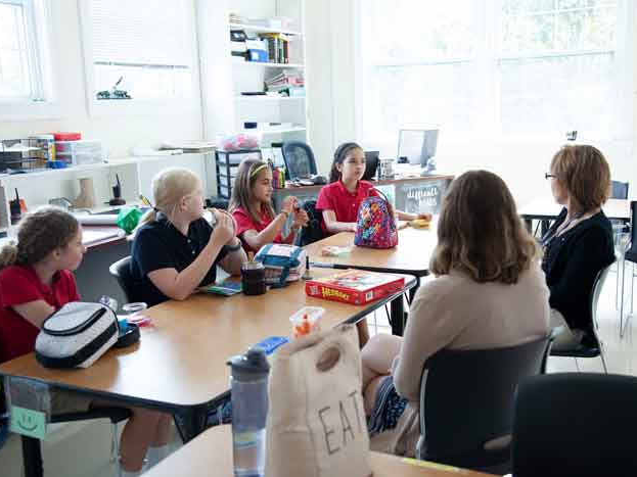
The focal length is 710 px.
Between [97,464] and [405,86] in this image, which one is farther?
[405,86]

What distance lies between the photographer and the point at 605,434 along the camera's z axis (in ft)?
4.41

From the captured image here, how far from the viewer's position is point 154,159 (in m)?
5.65

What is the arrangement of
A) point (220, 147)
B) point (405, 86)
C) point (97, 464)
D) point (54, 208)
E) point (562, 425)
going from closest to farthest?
point (562, 425), point (54, 208), point (97, 464), point (220, 147), point (405, 86)

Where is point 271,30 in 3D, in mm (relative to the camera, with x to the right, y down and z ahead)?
(-469, -2079, 7027)

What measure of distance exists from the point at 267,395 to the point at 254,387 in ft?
0.13

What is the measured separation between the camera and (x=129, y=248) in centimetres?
436

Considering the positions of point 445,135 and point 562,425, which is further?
point 445,135

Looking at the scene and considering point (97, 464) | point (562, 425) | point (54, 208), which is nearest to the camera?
point (562, 425)

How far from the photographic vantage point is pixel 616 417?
134 centimetres

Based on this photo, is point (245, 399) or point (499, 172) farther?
point (499, 172)

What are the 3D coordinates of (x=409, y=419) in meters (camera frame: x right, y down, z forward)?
(0.27, 0.54, 2.10)

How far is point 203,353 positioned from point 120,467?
678 millimetres

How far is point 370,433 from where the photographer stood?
2217 millimetres

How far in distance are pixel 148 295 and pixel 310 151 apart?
4139 mm

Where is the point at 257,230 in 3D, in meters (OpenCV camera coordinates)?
(-0.31, -0.04, 3.58)

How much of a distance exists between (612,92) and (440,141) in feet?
5.46

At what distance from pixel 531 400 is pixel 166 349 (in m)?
1.17

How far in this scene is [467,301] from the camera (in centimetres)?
190

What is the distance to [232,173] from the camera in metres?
6.21

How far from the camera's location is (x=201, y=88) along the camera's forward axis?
21.7ft

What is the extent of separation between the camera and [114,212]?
4971 millimetres

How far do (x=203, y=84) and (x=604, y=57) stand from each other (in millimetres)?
3715
